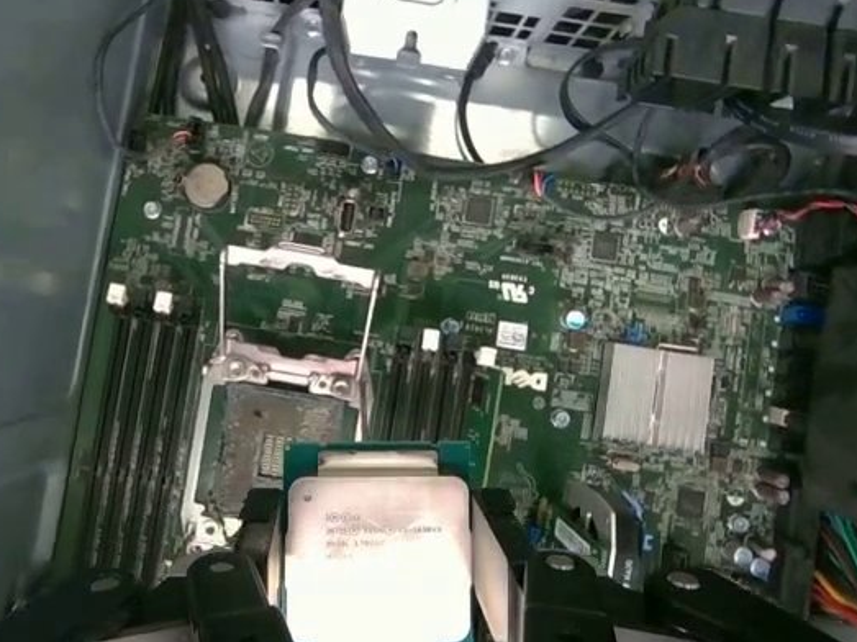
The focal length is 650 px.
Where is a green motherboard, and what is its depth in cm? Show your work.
Location: (597, 352)
Edge pixels: (92, 341), (766, 421)
Span in pixels = √((766 - 92)² + (421 - 341)²) = 679 px
Physical span ≈ 30.1 cm
Depth = focal length · physical span / span in pixels = 650 · 30.1 / 679 = 28.8 cm
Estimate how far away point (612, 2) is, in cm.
25.9
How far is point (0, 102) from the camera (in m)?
0.20
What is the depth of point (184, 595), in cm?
10.7
